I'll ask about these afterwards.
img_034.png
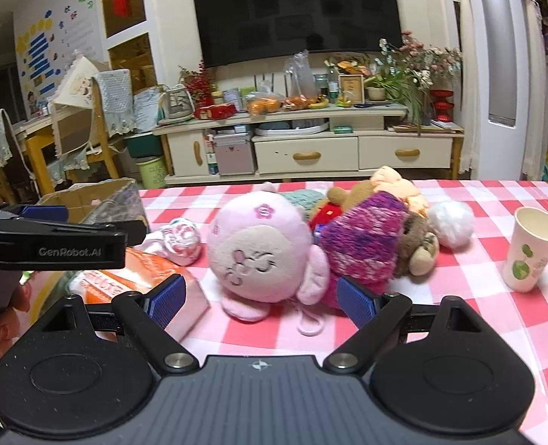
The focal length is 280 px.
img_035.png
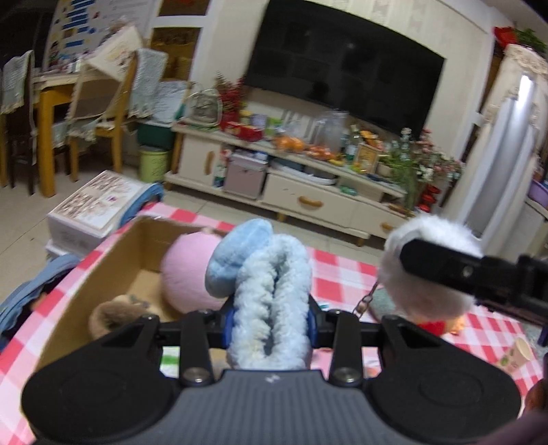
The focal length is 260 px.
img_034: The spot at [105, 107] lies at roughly 124.8 cm from the camera.
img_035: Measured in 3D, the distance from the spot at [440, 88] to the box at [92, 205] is 186.2 cm.
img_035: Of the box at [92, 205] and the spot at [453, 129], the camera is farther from the spot at [453, 129].
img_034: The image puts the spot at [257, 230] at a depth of 22.0 cm.
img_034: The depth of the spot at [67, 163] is 133.8 cm.
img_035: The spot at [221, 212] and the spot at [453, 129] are 162.5 cm apart.
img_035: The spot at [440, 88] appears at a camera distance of 116.0 cm.
